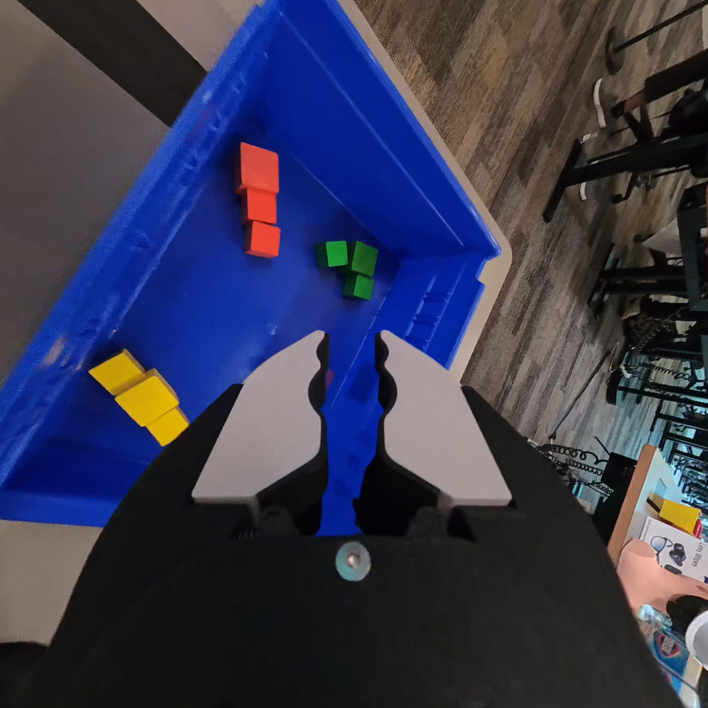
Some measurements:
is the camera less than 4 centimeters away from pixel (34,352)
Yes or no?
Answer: no
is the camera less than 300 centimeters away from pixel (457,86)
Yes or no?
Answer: yes
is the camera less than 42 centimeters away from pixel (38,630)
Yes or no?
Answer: yes
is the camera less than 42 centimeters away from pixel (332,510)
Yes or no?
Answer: yes
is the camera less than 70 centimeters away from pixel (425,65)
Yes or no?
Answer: no
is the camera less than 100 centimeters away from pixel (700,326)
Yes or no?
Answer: no
